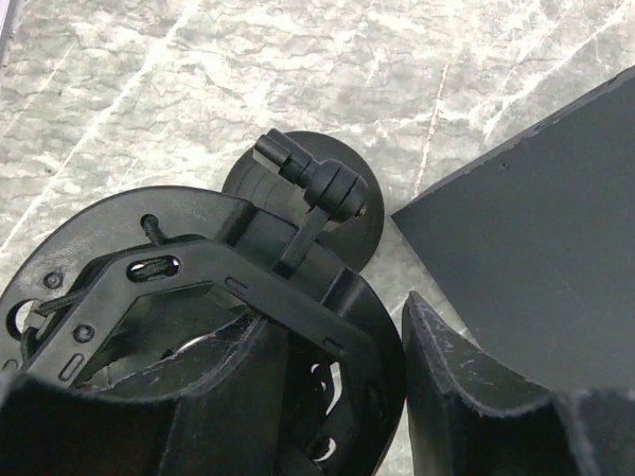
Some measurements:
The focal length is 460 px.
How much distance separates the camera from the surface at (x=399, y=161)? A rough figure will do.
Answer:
Around 323 mm
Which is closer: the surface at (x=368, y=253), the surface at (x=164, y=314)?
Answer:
The surface at (x=164, y=314)
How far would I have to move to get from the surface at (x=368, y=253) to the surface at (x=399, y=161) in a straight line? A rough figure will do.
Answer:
Around 71 mm
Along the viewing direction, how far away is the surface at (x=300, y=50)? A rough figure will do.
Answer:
Around 322 mm
